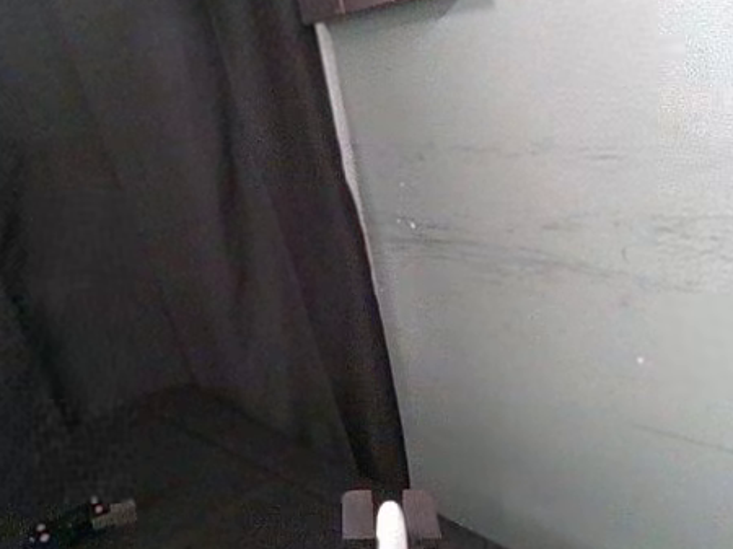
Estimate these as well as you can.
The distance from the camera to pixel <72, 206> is 83.9 cm.
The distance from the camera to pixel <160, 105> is 85.6 cm.
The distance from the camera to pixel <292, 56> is 89.1 cm.
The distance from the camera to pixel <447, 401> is 100.8 cm.
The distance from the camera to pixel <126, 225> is 88.4 cm.
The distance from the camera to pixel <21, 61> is 76.5 cm.
